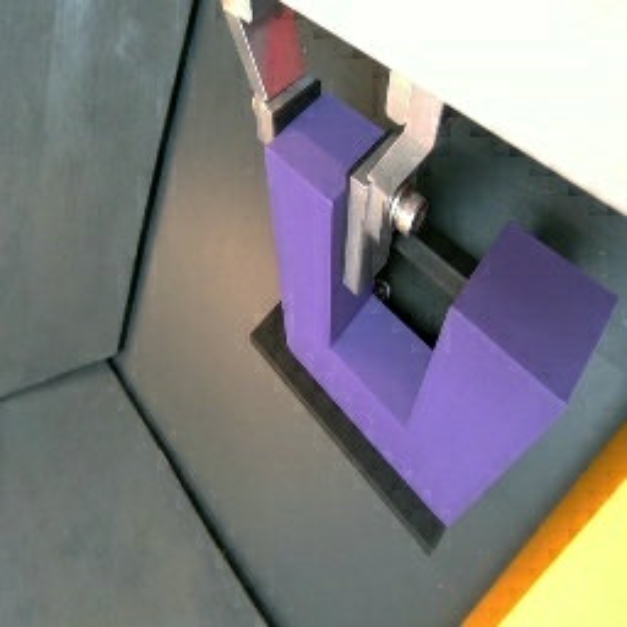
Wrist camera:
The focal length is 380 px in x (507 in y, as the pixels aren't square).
Query: pixel (251, 282) further than 60 centimetres from cam
(a) No
(b) Yes
Result: a
Query: What's the depth of pixel (28, 319) in this frame?
(a) 88.3 centimetres
(b) 53.9 centimetres
(c) 32.9 centimetres
(d) 144.7 centimetres
Result: c
Query: Which one is closer to the lens, pixel (55, 336) or pixel (493, 395), in this image?
(a) pixel (55, 336)
(b) pixel (493, 395)
Result: b
Query: Distance from pixel (28, 319) to pixel (172, 253)?
(a) 30.0 centimetres
(b) 14.4 centimetres
Result: b
